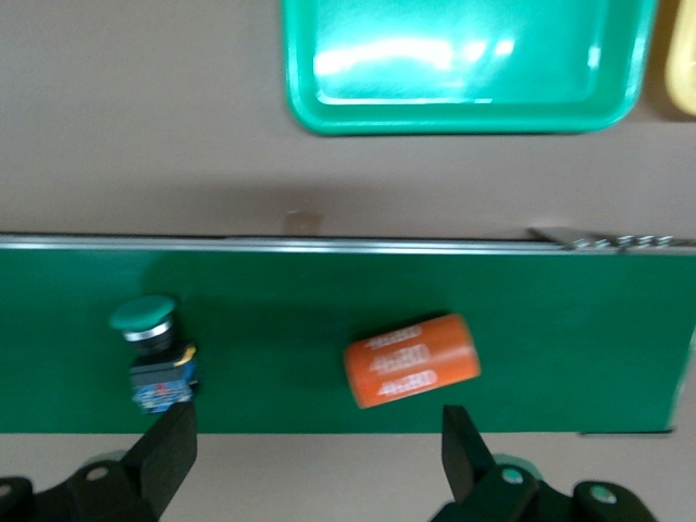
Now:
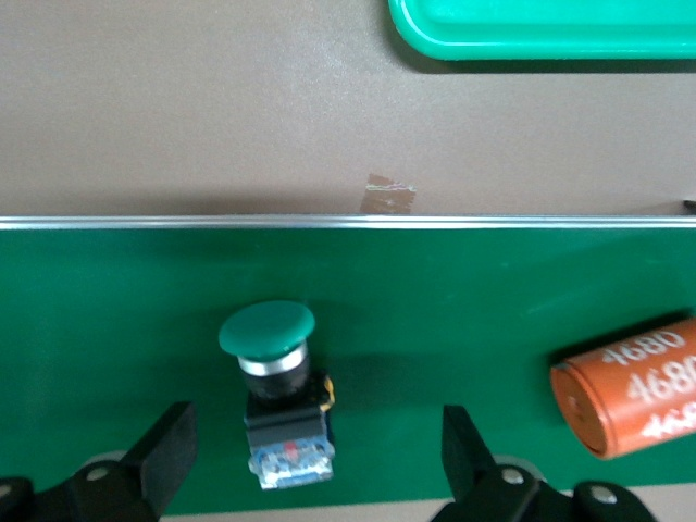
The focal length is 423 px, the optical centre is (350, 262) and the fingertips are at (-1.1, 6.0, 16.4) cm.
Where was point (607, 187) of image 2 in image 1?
[467, 217]
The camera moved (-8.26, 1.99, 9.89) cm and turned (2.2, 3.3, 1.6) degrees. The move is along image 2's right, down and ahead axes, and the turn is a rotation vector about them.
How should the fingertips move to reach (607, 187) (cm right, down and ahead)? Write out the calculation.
Match in image 1: (467, 217)
Lens distortion: small
Corrected for the turn = (467, 217) rotated by (-2.2, -3.3, -1.6) degrees = (440, 231)
Shift in x = 440 - 607 = -167 px
Pixels from centre = 440 - 350 = 90 px
Depth = (focal length * move right - pixels from centre * move ahead) / shift = (423 * (-8.26) - 90 * 9.89) / (-167) = (-3493.98 - 890.1) / (-167) = -4384.08 / (-167) = 26.3 cm
Right of the camera: about 16.2 cm
Down from the camera: about -4.7 cm
From the fingertips = (right, down, depth) - fingertips = (16.2, -4.7, 26.3) - (-1.1, 6.0, 16.4) = (17.3, -10.7, 9.9) cm
Is that point where the fingertips would close? no
